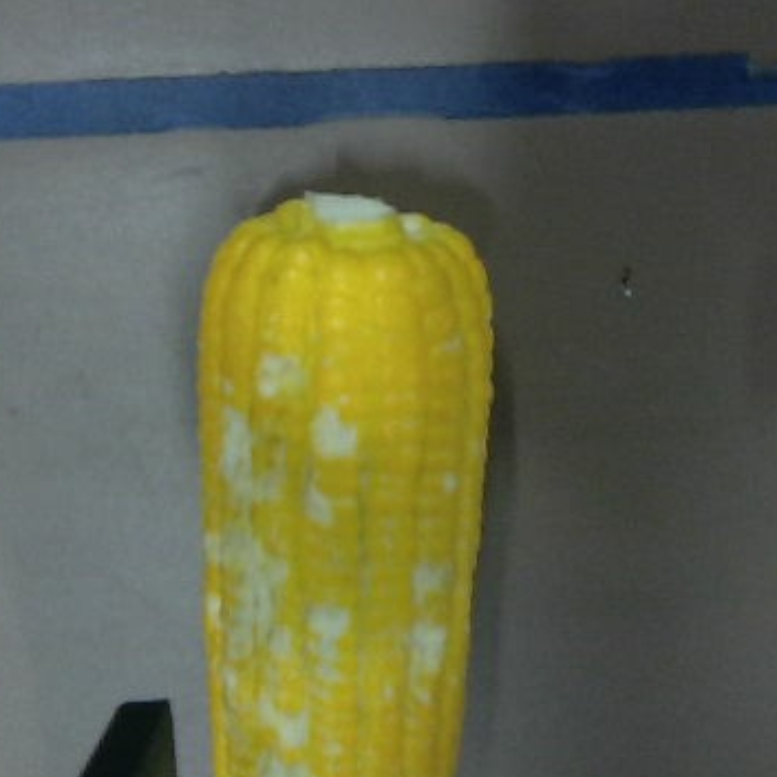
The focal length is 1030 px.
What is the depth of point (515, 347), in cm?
20.0
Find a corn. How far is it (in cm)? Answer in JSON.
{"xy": [345, 312], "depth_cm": 15.4}
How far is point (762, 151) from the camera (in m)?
0.191
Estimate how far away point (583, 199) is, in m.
0.192
